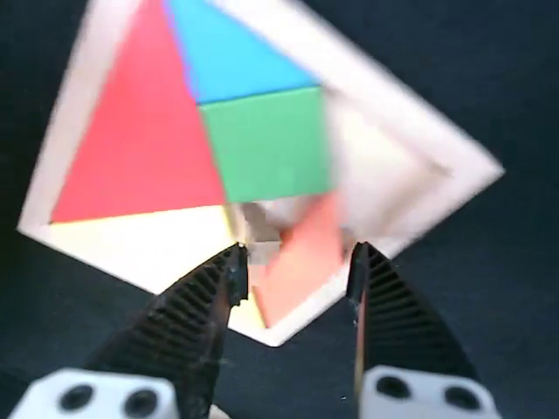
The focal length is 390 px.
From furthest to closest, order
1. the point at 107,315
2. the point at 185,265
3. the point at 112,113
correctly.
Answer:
the point at 107,315 > the point at 185,265 > the point at 112,113

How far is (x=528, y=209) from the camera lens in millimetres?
136

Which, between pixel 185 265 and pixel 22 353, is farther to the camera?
pixel 22 353

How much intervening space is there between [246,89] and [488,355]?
0.168 m

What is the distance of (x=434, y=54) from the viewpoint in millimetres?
107

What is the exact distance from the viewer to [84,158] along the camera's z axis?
133 mm

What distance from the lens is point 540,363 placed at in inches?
7.49

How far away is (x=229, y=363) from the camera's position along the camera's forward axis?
8.24 inches

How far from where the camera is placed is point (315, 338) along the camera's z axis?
7.49 inches

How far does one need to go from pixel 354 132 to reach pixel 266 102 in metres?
0.029

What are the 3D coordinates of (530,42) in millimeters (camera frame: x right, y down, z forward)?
(64, -44, 103)

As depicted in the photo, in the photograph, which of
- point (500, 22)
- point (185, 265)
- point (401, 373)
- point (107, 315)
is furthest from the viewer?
point (107, 315)

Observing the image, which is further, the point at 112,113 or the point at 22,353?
the point at 22,353

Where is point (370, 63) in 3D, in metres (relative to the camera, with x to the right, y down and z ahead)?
(0.023, -0.041, 0.109)

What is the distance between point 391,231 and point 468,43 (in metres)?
0.066

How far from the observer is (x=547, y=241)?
14.4cm

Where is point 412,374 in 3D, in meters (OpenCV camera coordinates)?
(0.025, 0.033, 0.079)

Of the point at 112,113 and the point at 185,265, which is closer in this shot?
the point at 112,113

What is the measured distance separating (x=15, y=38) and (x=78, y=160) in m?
0.040

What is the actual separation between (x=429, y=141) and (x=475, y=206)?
0.034 metres

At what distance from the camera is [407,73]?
0.363 feet

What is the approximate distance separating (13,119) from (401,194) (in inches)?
5.08

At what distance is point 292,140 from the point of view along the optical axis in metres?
0.120
